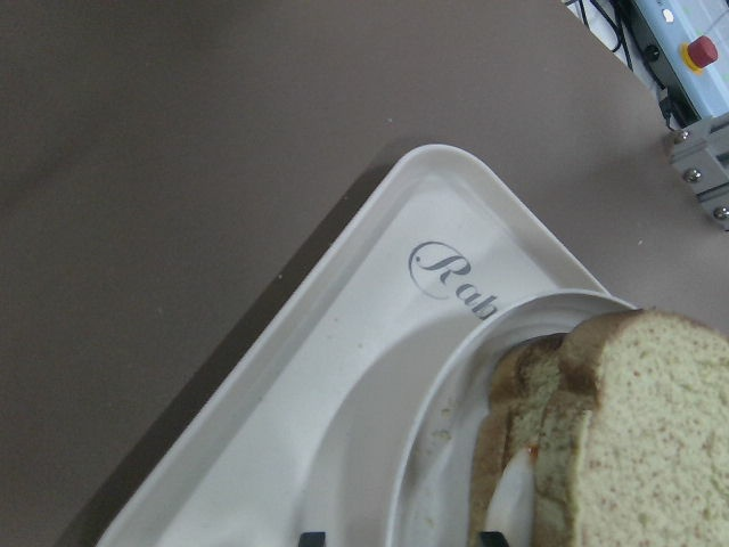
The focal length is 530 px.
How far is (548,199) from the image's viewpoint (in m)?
0.268

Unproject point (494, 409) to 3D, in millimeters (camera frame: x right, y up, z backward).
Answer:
(50, -52, -205)

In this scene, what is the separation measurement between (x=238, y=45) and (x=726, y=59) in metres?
0.612

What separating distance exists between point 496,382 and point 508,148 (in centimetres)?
12.0

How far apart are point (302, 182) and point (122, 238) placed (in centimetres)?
6.8

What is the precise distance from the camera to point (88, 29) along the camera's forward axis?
17.9cm

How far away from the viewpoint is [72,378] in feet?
0.496

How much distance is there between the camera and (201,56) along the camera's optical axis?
7.73 inches

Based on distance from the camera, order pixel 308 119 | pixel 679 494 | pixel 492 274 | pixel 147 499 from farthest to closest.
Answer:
1. pixel 492 274
2. pixel 308 119
3. pixel 679 494
4. pixel 147 499

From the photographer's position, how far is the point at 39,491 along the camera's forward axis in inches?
5.54

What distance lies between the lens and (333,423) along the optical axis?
18.3 cm

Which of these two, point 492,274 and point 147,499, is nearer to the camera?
point 147,499

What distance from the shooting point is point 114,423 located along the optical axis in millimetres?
153

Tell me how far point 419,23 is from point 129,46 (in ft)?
0.449

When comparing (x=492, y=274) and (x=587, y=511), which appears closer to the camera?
(x=587, y=511)

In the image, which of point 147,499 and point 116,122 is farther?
point 116,122

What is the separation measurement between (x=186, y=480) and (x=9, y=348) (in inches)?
2.42

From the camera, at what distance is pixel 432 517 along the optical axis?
0.624 ft

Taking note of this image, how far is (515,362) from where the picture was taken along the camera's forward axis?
0.204 metres

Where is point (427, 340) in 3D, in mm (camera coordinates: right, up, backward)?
(25, -25, -210)

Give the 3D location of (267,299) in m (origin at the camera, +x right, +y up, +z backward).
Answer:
(-0.034, -0.008, -0.185)

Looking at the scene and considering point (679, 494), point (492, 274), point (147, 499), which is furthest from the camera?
point (492, 274)

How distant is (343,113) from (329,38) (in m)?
0.036
